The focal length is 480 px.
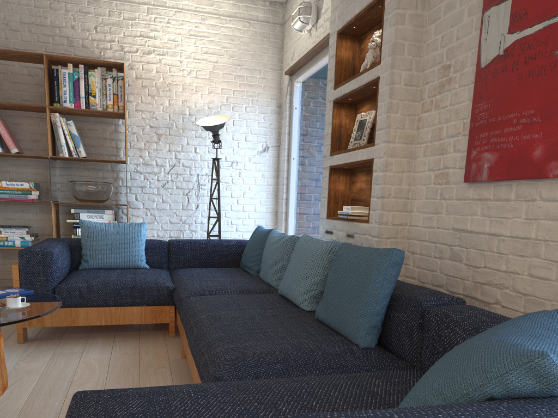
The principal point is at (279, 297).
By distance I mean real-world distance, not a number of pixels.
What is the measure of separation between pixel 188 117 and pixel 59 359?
301 cm

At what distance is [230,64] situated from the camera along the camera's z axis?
4.89m

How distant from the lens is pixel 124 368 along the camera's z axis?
9.17 feet

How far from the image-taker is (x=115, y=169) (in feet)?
15.7

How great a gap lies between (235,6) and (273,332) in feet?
13.6

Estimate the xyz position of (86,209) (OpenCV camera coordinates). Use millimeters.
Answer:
(-1813, -828, 4483)

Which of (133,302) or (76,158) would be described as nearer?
(133,302)

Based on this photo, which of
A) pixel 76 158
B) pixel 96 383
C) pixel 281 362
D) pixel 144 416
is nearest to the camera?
pixel 144 416

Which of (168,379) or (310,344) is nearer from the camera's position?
(310,344)

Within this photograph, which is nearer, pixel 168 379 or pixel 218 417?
pixel 218 417

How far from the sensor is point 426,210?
254 centimetres

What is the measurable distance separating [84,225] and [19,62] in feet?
6.26

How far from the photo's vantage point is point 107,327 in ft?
12.0

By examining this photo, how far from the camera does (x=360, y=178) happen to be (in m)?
3.29

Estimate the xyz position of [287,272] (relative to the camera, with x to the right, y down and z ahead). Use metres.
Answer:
(0.05, -0.15, 2.83)

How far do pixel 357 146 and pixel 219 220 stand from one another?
2.01 meters

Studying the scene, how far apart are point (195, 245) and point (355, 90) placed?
189cm

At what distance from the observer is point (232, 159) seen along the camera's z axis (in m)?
5.08

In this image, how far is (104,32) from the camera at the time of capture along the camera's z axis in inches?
178

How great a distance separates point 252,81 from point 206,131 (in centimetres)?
71

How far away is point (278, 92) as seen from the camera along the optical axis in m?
5.08

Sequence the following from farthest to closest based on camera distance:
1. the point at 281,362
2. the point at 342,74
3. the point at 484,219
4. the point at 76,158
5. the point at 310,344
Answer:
the point at 76,158 > the point at 342,74 > the point at 484,219 > the point at 310,344 > the point at 281,362

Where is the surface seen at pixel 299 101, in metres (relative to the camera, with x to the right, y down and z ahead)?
(0.21, -1.99, 4.82)
